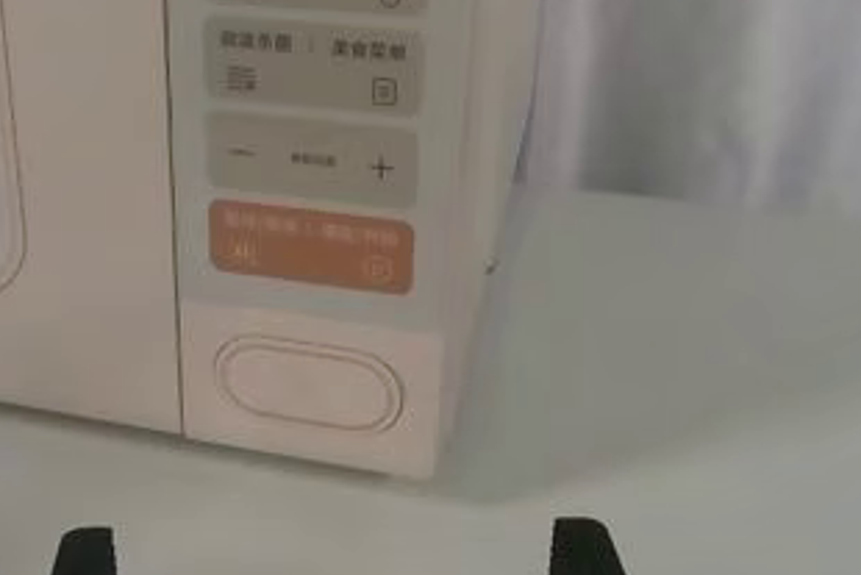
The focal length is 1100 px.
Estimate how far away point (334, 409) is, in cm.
32.9
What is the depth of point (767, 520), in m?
0.336
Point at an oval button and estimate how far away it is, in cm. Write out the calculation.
Position in the image: (312, 384)
Edges: (214, 368), (400, 399)
Span in the image = √((400 - 214)² + (399 - 368)²) = 189 px
Real span ≈ 5.7 cm
Distance = focal length · real span / span in the image = 1100 · 5.7 / 189 = 33.2 cm
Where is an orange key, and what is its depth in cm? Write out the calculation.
Position in the image: (312, 248)
Edges: (209, 232), (412, 260)
Span in the image = √((412 - 209)² + (260 - 232)²) = 205 px
Real span ≈ 5.8 cm
Distance = focal length · real span / span in the image = 1100 · 5.8 / 205 = 31.1 cm
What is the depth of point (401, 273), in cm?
30.4
